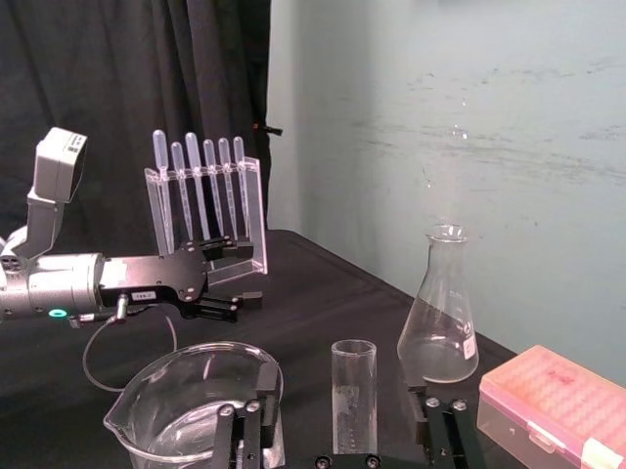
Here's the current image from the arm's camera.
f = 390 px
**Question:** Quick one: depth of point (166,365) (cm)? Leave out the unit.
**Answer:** 25.8

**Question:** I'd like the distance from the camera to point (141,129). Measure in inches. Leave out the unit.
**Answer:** 42.5

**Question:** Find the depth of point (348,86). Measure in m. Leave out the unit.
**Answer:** 1.031

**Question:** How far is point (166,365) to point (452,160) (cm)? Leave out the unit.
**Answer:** 69.8

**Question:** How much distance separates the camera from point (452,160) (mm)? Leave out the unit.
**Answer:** 789

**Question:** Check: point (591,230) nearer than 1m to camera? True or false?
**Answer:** true

